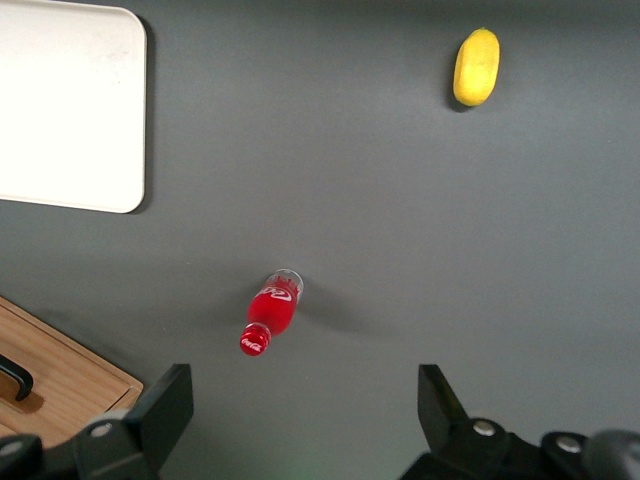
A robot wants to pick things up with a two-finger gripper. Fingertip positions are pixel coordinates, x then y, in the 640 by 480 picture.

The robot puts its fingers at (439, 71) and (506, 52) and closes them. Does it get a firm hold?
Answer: Yes

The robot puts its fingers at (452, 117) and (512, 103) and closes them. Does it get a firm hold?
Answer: No

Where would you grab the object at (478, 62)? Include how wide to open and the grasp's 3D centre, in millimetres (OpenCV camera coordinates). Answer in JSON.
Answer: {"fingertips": [[445, 67], [498, 72]], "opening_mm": 67, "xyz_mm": [188, -218, 488]}

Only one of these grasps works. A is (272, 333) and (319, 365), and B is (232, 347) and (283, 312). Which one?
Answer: B

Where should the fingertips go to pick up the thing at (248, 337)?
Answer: [[238, 321], [280, 341]]

